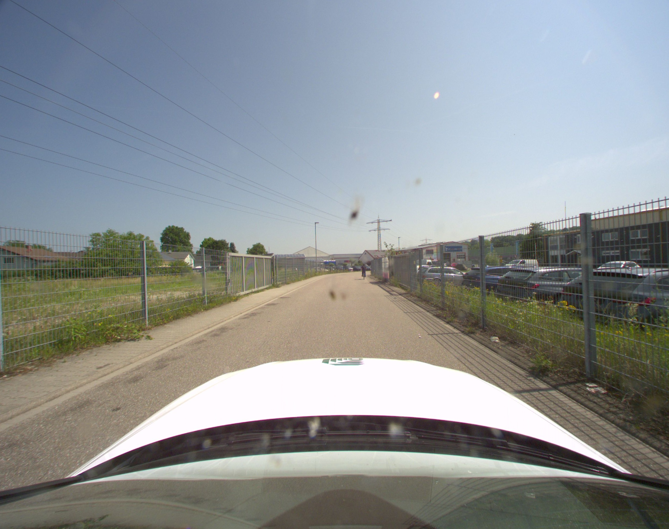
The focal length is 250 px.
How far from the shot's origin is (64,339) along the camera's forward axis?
4.32 meters

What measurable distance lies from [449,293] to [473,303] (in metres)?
1.20

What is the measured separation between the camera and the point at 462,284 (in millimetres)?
6706

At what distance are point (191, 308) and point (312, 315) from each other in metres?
3.73

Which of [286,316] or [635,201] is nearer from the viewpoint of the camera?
[635,201]

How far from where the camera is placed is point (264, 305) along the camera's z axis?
929cm

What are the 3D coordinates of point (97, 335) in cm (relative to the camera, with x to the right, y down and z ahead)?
(-464, 137, 479)

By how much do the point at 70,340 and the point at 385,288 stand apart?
1340 centimetres

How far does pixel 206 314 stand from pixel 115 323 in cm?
245

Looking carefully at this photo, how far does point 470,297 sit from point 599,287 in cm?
377

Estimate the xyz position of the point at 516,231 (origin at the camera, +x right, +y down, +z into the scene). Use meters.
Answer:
(3.14, -0.56, 4.44)

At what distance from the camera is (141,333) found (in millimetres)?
5204

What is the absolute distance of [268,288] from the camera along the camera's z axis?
1574 cm

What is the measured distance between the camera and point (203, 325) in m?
6.29

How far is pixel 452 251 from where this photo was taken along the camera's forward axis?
731 cm

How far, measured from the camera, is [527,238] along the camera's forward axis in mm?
4133

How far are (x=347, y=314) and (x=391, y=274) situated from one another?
1197 centimetres

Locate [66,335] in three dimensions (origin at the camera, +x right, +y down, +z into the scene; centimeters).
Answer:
(-484, 127, 445)

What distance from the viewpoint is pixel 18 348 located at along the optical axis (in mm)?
3804

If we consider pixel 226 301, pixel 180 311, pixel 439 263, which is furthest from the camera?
pixel 226 301

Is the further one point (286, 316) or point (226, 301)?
point (226, 301)

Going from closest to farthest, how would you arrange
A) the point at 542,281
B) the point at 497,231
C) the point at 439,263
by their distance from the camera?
1. the point at 542,281
2. the point at 497,231
3. the point at 439,263
